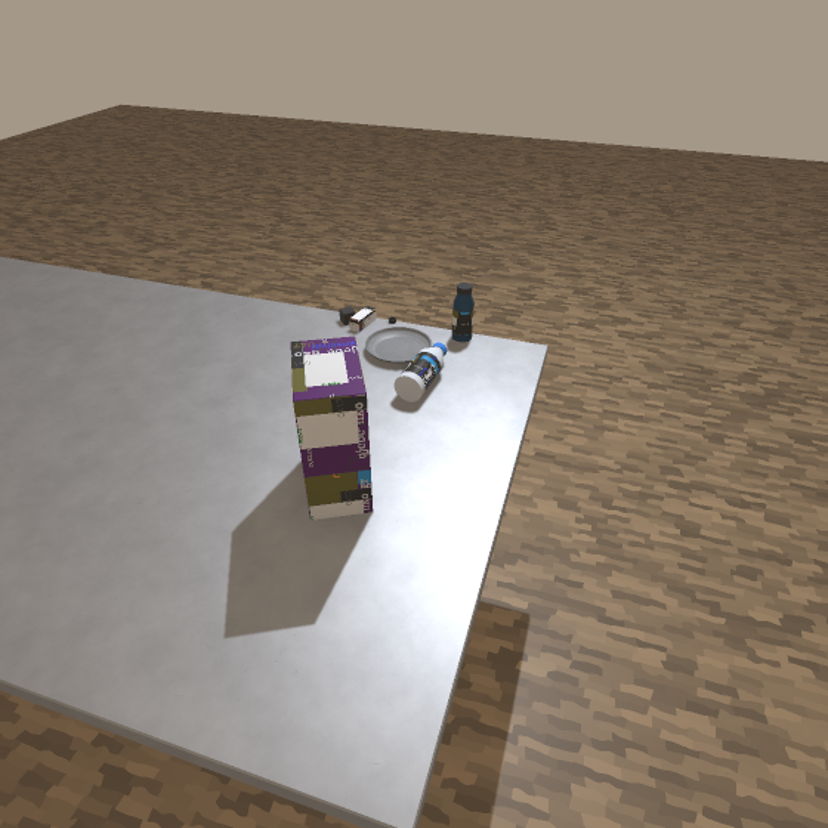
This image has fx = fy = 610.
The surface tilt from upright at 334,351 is 90 deg.
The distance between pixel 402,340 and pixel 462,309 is 14 cm.
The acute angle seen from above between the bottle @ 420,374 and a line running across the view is 65 deg.
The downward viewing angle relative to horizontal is 38 deg.
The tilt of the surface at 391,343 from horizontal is 2 deg.
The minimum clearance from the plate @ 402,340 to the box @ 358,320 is 4 cm.
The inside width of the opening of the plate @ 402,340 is 13 cm.
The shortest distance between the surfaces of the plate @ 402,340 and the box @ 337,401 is 24 cm.
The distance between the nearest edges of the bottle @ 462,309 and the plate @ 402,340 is 5 cm.
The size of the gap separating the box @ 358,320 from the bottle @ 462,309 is 18 cm.
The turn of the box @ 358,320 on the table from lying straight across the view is 61 deg.
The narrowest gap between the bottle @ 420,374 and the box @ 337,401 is 15 cm.
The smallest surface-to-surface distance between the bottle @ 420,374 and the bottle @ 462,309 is 8 cm.
